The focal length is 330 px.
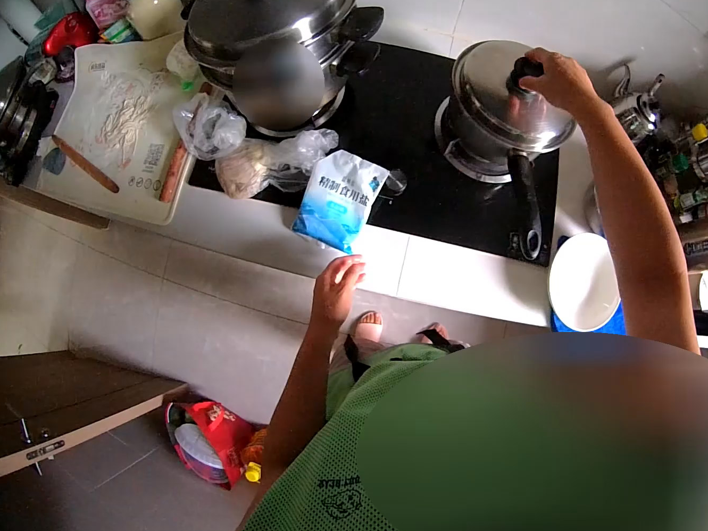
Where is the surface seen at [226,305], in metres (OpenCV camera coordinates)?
(-0.564, 0.178, 1.361)

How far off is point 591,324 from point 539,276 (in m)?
0.152

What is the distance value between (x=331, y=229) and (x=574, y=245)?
0.429m

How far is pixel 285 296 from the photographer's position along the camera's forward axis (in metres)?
1.318

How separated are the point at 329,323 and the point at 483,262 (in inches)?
11.80

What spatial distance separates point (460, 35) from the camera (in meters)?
0.585

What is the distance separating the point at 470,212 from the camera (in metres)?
0.716

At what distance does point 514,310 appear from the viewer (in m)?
0.535

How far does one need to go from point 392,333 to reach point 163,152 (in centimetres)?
105.0

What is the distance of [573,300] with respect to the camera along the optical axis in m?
0.498

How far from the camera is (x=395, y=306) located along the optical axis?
1.310 m

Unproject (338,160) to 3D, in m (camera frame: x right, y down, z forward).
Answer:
(-0.028, -0.168, 0.512)

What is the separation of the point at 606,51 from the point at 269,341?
1521mm

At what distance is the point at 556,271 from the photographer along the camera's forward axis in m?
0.480

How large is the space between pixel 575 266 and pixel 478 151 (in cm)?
27.6

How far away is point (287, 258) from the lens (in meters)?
0.578

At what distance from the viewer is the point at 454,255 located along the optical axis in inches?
21.94

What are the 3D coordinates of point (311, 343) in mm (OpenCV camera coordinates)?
(-56, 101, 417)
